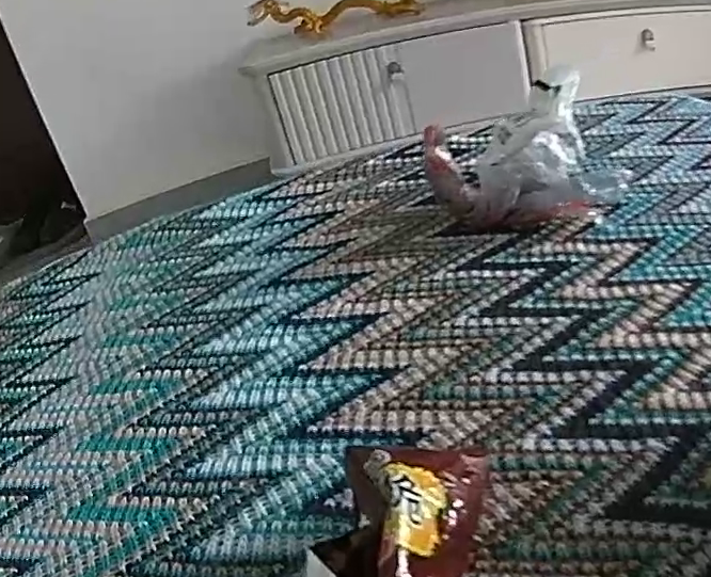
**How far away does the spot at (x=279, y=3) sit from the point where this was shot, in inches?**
Roughly 57.9 in from the viewpoint.

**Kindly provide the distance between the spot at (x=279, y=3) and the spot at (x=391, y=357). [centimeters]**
Approximately 140.8 cm.

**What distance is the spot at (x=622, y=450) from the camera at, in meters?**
The camera is 0.205 m from the spot at (x=622, y=450).

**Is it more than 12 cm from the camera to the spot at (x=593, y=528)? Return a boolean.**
True

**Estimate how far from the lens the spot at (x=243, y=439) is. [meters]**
Close to 0.258 m.

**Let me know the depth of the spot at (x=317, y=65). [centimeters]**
About 139.5 cm.

